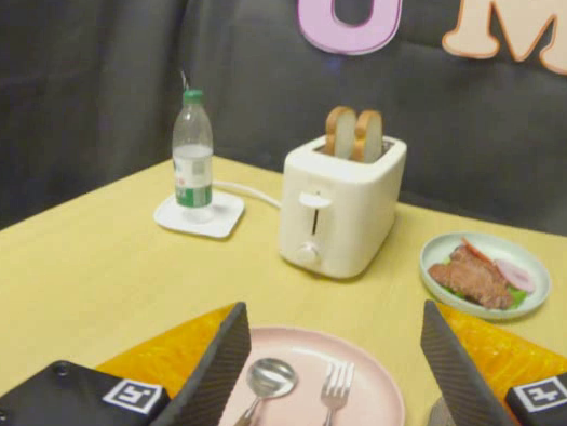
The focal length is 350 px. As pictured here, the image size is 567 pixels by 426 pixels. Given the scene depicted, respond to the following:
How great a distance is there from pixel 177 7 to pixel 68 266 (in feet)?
2.539

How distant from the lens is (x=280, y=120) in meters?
0.826

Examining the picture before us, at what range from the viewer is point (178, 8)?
2.523 feet

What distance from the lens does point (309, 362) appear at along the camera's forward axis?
326 millimetres

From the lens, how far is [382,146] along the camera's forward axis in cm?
52.3

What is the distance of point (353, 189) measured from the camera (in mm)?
395

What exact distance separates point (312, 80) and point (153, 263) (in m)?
0.553

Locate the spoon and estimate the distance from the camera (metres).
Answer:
(246, 417), 0.264 metres

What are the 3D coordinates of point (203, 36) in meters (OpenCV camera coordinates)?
(-0.228, -0.509, 0.795)

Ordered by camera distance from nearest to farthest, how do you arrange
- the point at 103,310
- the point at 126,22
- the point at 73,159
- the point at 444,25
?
the point at 103,310 → the point at 444,25 → the point at 126,22 → the point at 73,159

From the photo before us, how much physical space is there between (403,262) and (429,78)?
0.422m

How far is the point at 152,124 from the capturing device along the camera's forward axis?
3.057 feet

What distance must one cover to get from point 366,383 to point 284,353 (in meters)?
0.088

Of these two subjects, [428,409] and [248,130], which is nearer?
[428,409]

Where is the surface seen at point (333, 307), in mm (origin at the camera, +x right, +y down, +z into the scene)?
(56, 134, 417)

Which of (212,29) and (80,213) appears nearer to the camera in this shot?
(80,213)

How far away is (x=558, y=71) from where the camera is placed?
0.465 meters

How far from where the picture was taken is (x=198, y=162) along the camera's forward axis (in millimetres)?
521
